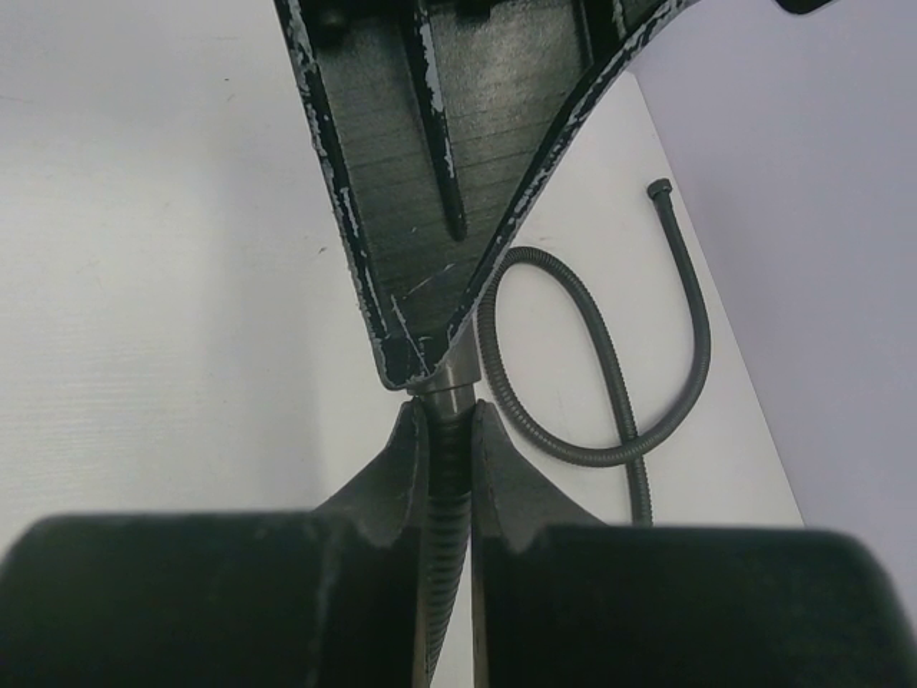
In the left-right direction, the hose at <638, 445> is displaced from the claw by 13.9 cm right.
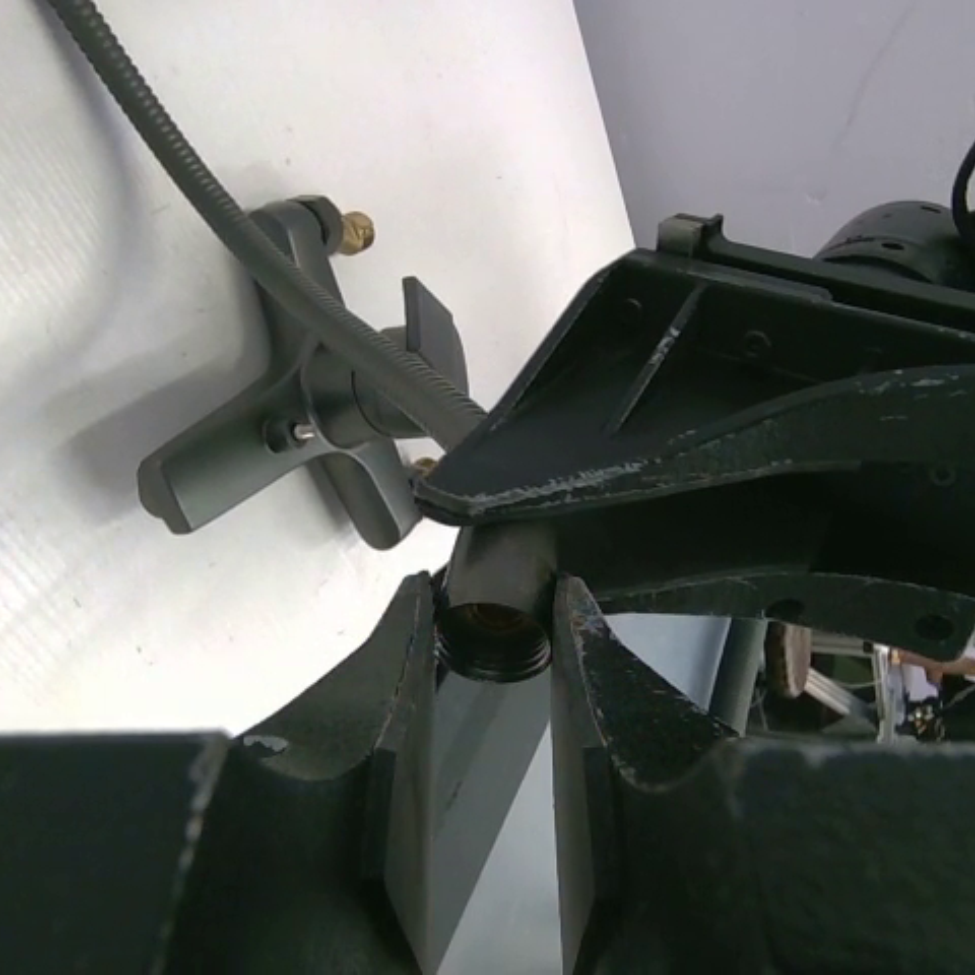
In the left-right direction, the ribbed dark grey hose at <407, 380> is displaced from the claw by 2.3 cm left.
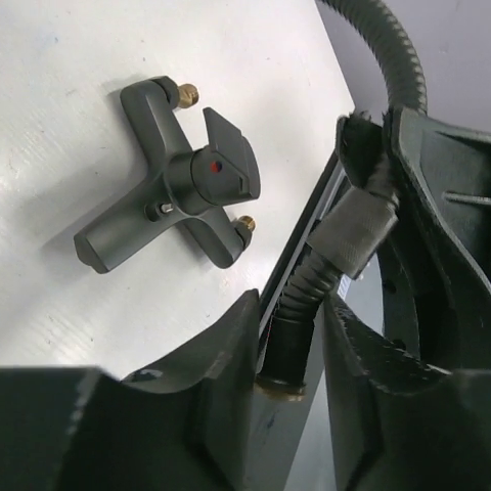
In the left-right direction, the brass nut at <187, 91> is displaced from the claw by 9.6 cm left.
